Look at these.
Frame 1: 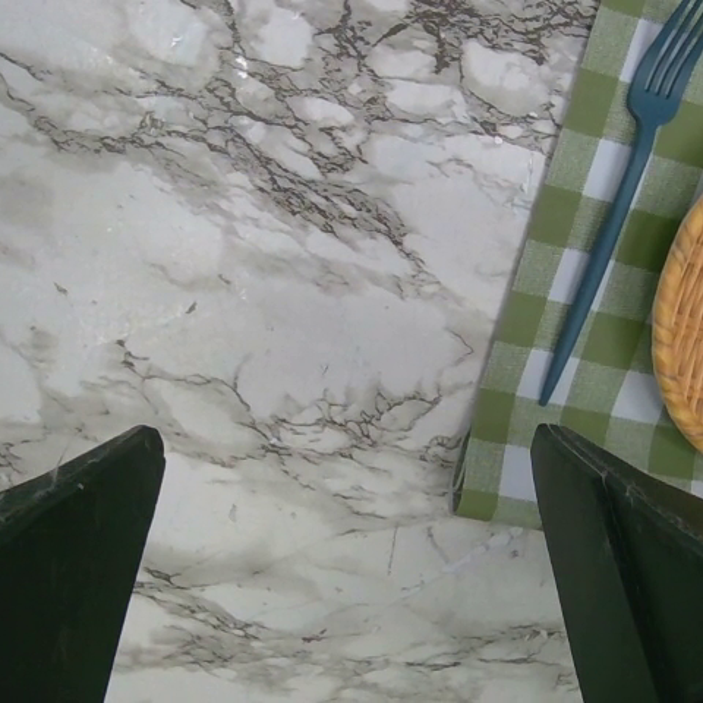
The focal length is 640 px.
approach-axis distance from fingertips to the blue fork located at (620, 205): 0.142 meters
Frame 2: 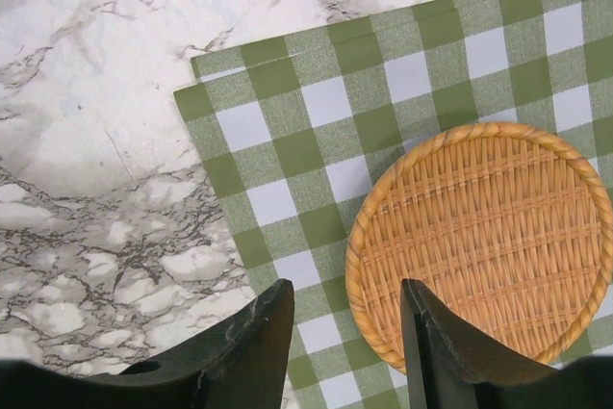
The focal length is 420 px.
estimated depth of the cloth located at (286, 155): 0.251 meters
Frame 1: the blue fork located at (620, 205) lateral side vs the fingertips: right
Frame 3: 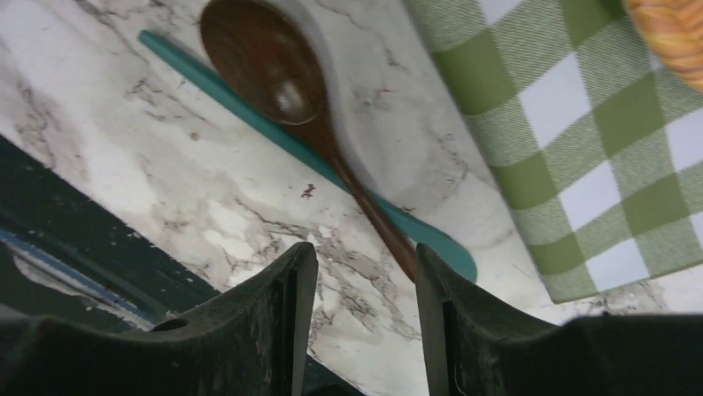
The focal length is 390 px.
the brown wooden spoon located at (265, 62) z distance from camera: 0.124 meters
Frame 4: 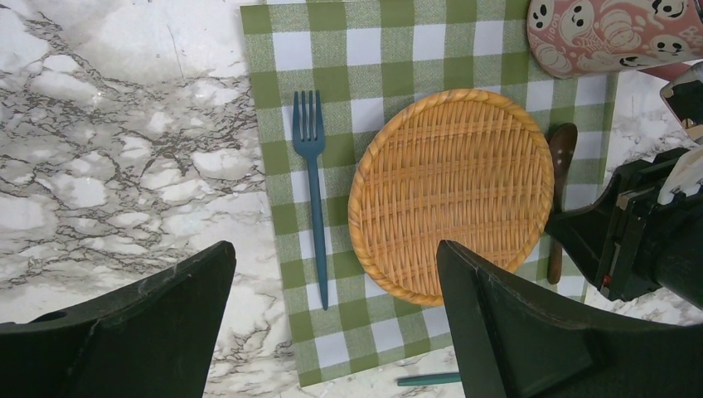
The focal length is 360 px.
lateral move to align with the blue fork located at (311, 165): left: 0.024 meters
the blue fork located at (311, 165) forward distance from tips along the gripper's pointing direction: 0.111 meters
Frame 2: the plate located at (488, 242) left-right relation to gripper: right
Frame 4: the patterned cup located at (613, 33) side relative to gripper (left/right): right
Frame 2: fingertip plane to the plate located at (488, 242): 0.091 meters
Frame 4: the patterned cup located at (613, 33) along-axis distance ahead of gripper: 0.131 meters
